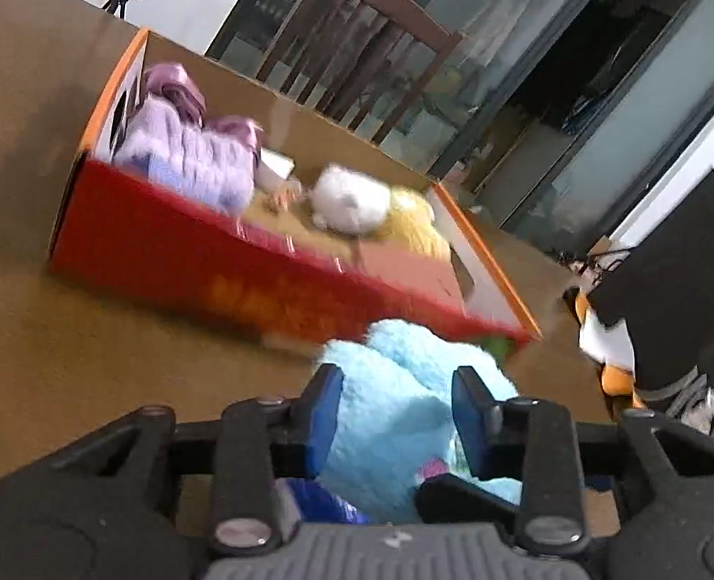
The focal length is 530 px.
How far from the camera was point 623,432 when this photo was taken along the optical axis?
87mm

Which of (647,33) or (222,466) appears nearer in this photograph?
(222,466)

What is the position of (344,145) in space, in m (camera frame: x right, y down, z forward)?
(-0.012, -0.136, 0.489)

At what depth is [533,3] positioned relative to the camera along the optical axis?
1.958 meters

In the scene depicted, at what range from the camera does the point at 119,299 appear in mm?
262

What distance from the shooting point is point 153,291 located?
0.876ft

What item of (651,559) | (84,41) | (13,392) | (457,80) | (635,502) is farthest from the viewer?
(457,80)

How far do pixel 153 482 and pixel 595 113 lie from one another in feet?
8.887

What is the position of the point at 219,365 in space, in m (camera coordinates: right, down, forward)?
(-0.073, 0.041, 0.275)

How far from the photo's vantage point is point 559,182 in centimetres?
259.1

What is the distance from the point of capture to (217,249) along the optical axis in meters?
0.257

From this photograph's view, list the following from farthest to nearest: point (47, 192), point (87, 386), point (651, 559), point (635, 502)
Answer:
1. point (47, 192)
2. point (87, 386)
3. point (635, 502)
4. point (651, 559)

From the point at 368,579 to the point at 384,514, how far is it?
10.6cm

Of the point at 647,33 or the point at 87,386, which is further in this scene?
the point at 647,33

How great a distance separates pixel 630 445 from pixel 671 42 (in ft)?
9.226

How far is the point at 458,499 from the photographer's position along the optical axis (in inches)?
5.60

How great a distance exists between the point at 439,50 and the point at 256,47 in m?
0.996

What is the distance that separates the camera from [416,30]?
119.0 cm

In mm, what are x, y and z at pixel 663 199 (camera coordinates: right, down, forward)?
(1712, -485, 2598)

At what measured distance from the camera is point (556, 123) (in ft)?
8.581

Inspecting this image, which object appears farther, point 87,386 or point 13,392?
point 87,386

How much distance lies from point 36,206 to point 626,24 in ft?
9.311

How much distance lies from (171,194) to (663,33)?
266.0 centimetres
